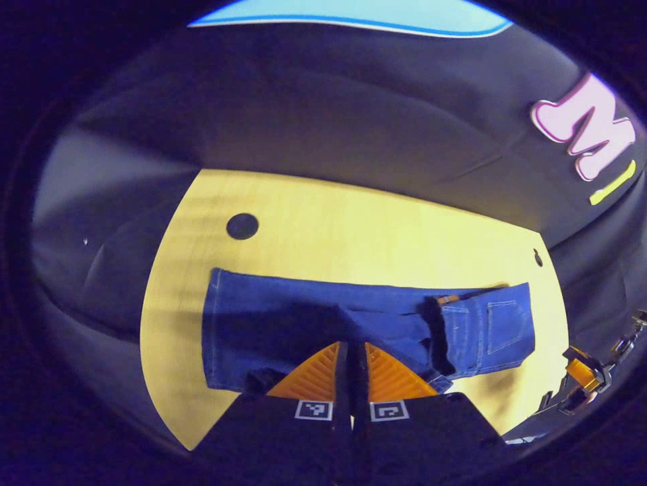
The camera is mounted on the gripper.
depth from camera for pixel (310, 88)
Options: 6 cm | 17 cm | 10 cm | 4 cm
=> 17 cm
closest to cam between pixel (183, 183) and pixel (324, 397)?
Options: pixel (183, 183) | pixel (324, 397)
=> pixel (324, 397)
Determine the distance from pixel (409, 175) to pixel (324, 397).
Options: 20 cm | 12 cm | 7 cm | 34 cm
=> 34 cm
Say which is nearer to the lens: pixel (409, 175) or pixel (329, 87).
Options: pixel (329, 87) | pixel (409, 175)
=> pixel (329, 87)
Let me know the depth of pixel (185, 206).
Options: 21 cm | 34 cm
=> 34 cm
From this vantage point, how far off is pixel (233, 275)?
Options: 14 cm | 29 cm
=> 29 cm
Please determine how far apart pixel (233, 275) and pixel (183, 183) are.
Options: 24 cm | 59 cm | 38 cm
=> 24 cm
